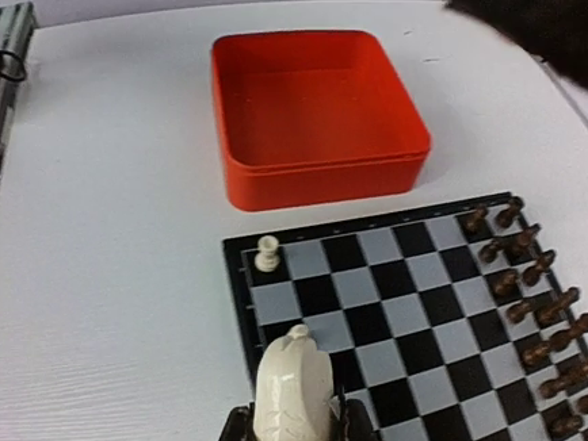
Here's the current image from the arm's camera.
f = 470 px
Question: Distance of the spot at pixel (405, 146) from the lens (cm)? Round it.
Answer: roughly 45 cm

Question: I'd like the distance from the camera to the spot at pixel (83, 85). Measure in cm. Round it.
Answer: roughly 48 cm

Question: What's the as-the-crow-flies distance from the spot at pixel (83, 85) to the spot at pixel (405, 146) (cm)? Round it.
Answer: roughly 36 cm

